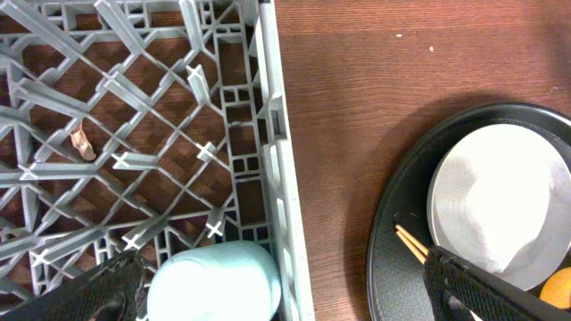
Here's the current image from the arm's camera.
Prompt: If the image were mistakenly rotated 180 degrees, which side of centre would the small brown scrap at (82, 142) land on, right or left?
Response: Right.

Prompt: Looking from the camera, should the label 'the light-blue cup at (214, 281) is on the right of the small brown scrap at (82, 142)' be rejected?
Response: No.

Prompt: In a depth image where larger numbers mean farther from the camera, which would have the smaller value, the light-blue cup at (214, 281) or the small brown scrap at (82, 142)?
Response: The light-blue cup.

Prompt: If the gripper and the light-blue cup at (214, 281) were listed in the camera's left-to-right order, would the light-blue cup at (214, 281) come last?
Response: No.

